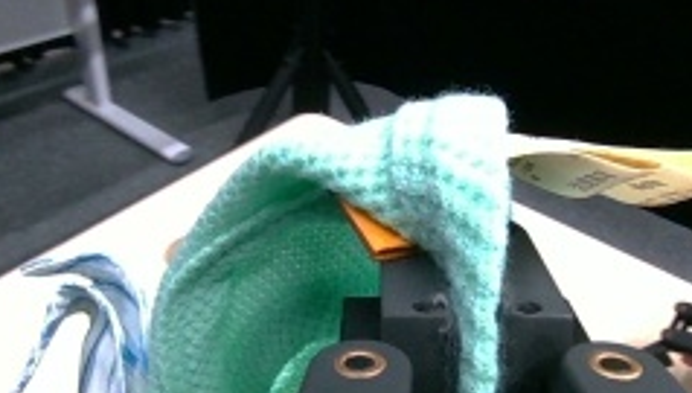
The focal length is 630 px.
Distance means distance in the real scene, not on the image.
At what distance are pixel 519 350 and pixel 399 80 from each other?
5.312ft

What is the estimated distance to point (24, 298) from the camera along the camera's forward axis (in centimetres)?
46.5

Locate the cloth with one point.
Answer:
(271, 298)

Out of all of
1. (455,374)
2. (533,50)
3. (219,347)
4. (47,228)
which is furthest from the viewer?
(47,228)

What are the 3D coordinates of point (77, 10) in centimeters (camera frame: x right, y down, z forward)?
(-72.8, -50.6, 179.7)

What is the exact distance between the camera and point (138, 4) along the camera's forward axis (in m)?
2.43

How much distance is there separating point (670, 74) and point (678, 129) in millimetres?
105

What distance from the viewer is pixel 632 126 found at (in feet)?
3.97

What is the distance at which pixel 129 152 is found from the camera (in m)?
1.83

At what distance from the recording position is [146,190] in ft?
5.56

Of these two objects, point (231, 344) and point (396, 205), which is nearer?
point (396, 205)

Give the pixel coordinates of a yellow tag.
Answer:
(632, 173)

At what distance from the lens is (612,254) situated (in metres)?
0.55

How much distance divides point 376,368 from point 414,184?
0.101 feet

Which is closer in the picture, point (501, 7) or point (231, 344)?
point (231, 344)

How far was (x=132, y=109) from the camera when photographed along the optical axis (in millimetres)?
2030

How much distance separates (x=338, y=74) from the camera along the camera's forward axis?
1767 mm

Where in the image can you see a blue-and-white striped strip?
(88,342)

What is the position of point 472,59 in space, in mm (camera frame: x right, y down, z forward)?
(295, -315, 1456)

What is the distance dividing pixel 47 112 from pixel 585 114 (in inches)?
61.04
